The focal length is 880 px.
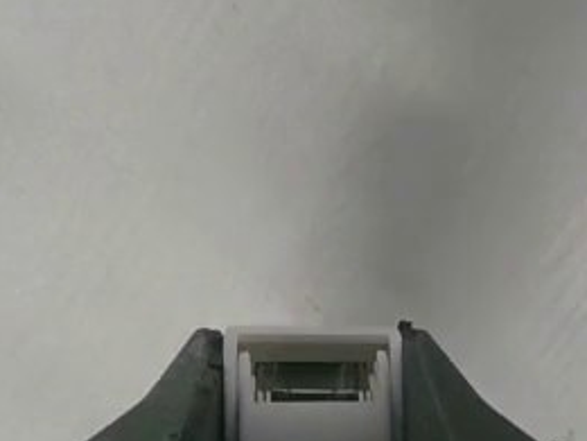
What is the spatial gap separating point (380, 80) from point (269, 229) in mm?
45

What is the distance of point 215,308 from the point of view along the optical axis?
221 millimetres

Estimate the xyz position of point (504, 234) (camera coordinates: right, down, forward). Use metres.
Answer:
(0.049, 0.003, 0.203)

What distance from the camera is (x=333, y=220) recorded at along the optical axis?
0.693 feet

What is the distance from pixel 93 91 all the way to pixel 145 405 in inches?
5.00

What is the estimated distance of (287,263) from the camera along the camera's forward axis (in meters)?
0.21

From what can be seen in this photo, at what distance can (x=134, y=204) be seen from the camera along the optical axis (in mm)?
221

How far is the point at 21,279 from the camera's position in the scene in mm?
231

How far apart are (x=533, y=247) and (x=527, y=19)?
0.05 m

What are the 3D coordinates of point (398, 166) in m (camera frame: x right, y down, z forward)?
(0.025, -0.013, 0.206)

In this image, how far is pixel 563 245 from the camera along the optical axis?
201 mm

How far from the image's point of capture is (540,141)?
19.8 cm

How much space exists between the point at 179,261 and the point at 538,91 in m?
0.10

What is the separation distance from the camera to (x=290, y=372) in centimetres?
13.6

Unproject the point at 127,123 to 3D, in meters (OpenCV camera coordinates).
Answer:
(-0.040, -0.024, 0.217)

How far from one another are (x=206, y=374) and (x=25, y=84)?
128 mm

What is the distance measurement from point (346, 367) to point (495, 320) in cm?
8.3

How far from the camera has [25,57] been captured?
22.0cm
